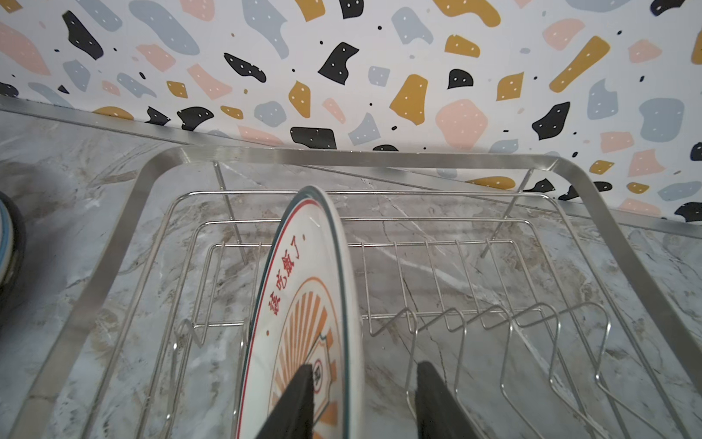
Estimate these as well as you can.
Q: Quick one: depth of the prongs near <519, 341>? A rough figure will do.
A: 252 millimetres.
Q: Find the depth of pixel <474, 242>. A rough figure will do.
A: Around 301 millimetres.
Q: How long would a straight line from the prongs near <519, 341> to pixel <183, 107> be? A rough figure will do.
A: I'd say 436 millimetres.
